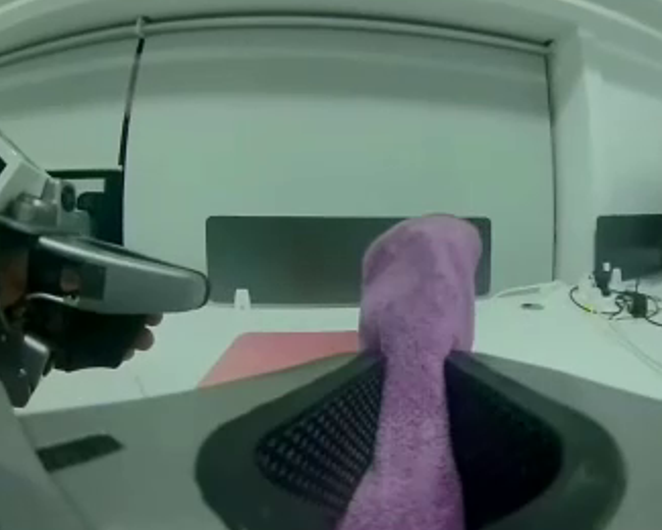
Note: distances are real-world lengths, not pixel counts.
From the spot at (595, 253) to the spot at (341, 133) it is 1021 millimeters.
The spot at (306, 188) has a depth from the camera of 1081 millimeters.
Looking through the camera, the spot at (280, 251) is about 839 millimeters away.
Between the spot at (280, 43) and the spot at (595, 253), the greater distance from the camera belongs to the spot at (280, 43).
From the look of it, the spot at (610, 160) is 779 millimeters from the camera.
